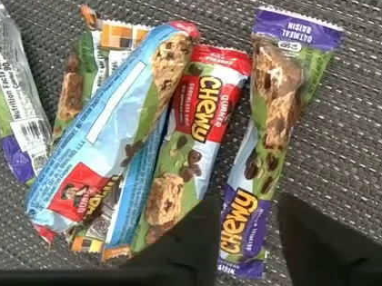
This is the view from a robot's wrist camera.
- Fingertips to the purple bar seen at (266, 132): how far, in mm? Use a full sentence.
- Measured at the fingertips, my distance to the purple bar seen at (266, 132) is 37 millimetres.
